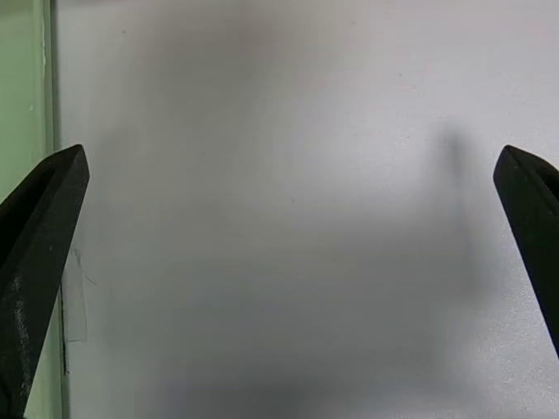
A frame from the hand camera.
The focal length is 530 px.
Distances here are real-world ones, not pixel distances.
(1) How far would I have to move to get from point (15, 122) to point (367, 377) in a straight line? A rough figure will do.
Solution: 15 cm
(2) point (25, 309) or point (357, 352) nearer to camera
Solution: point (25, 309)
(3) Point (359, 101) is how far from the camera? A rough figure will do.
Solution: 17 cm
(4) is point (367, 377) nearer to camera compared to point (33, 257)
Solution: no
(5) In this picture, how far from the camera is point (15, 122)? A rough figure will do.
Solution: 18 cm
